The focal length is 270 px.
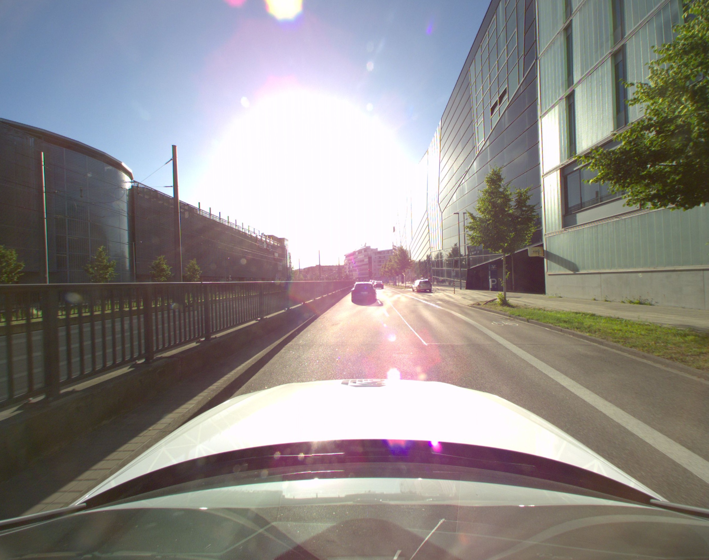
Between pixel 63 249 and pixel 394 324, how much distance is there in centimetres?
5693

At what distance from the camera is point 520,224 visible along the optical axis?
12505 mm

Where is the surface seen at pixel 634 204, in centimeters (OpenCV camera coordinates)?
(566, -150, 545)

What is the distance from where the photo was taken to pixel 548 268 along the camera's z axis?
637 inches

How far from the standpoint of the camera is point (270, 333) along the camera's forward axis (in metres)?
6.85

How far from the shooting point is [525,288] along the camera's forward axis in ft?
78.7

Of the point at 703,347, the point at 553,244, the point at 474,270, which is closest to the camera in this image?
the point at 703,347

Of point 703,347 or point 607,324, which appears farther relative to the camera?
point 607,324

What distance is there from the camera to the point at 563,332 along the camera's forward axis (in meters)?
7.28

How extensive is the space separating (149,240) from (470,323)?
71.1 meters

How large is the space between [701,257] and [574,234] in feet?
18.1

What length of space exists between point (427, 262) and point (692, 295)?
188 ft

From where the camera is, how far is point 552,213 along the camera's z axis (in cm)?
1577

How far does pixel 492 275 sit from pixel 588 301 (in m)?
12.0

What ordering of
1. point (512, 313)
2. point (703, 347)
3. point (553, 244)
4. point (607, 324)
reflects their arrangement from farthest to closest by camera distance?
point (553, 244)
point (512, 313)
point (607, 324)
point (703, 347)

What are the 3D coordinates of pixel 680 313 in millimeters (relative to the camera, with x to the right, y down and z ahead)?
(9894, 1065, 8182)

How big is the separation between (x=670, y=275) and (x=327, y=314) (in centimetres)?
1304

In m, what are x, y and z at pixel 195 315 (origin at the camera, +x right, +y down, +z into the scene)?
(-2.65, 0.60, 4.30)

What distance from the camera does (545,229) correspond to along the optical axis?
16.3 m

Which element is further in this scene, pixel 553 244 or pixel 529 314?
pixel 553 244

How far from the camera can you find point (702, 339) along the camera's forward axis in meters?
5.43

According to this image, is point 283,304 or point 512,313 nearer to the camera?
point 283,304

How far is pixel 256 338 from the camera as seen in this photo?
6218 mm
